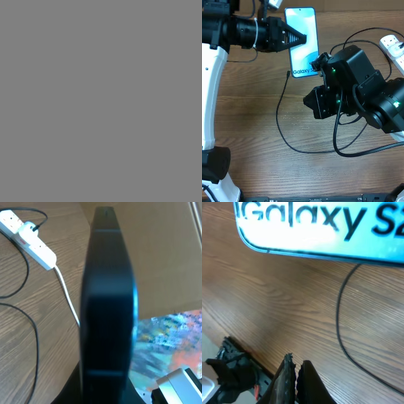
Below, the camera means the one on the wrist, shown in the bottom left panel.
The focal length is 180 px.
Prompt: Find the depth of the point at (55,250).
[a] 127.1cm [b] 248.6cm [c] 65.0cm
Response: c

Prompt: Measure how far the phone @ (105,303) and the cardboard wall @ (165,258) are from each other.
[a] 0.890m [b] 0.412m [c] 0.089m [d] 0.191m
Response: a

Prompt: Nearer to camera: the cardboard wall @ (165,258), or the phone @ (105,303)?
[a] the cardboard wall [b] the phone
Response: b

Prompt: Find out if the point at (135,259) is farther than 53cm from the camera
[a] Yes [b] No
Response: a

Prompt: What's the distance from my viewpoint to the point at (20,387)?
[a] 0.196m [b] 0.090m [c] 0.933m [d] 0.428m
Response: d

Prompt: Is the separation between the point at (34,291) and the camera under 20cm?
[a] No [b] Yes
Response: a

